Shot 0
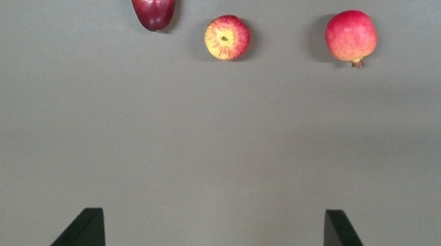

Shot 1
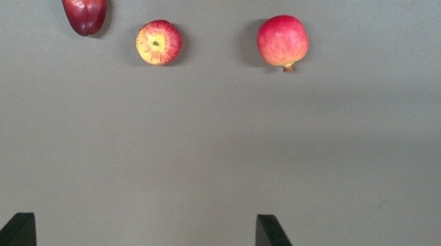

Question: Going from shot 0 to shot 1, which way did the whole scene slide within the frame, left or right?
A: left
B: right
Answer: A

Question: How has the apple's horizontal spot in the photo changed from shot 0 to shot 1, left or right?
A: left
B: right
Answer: A

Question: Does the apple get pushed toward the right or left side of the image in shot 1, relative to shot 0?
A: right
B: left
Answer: B

